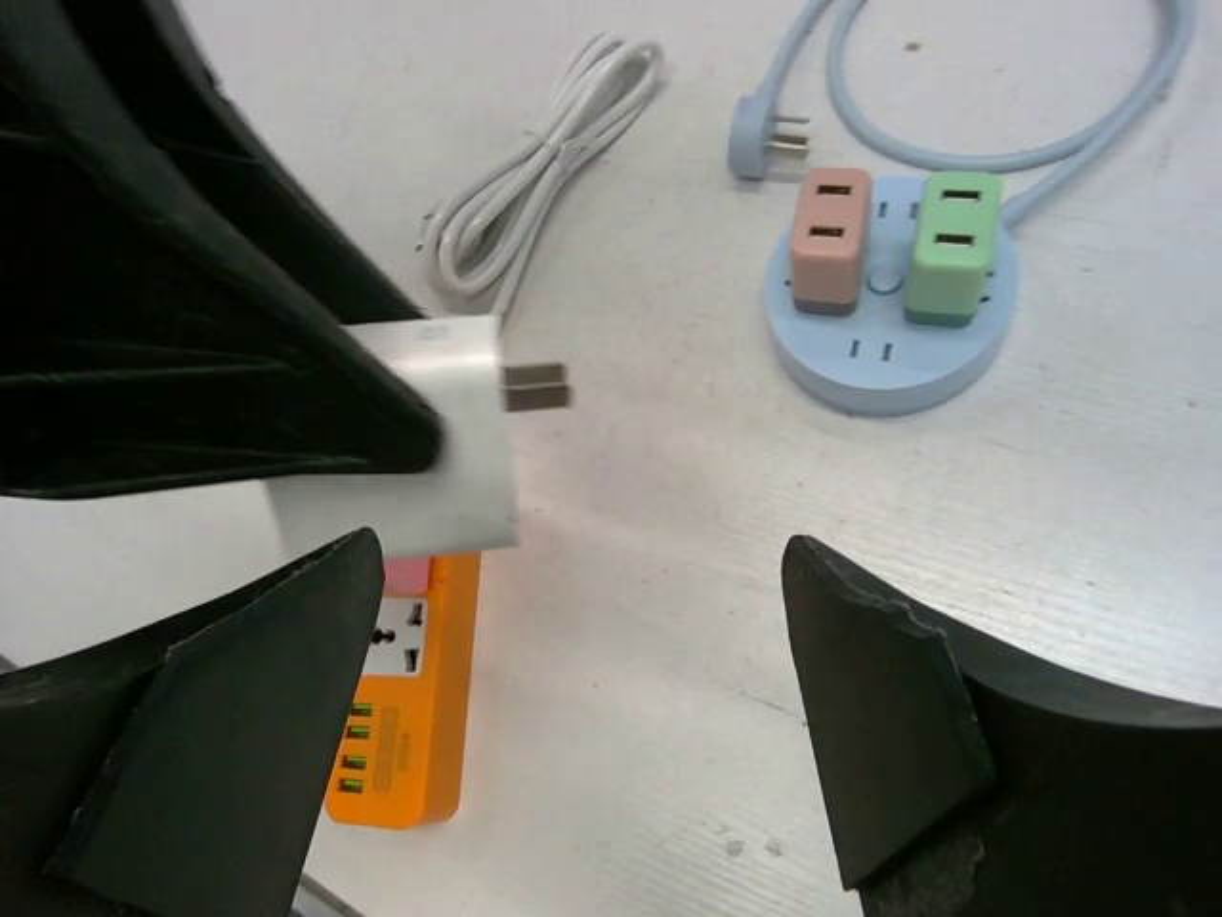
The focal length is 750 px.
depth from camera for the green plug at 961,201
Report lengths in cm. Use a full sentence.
From the viewpoint of this photo, the green plug at 961,201 is 26.3 centimeters away.

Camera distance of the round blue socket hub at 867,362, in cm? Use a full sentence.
The range from the camera to the round blue socket hub at 867,362 is 30.2 centimeters.

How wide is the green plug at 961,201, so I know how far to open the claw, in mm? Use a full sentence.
The width of the green plug at 961,201 is 26 millimeters.

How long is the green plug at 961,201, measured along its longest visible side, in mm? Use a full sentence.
Tip to tip, the green plug at 961,201 measures about 55 millimeters.

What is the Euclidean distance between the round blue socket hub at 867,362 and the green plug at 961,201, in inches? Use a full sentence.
The 3D distance between the round blue socket hub at 867,362 and the green plug at 961,201 comes to 2.7 inches.

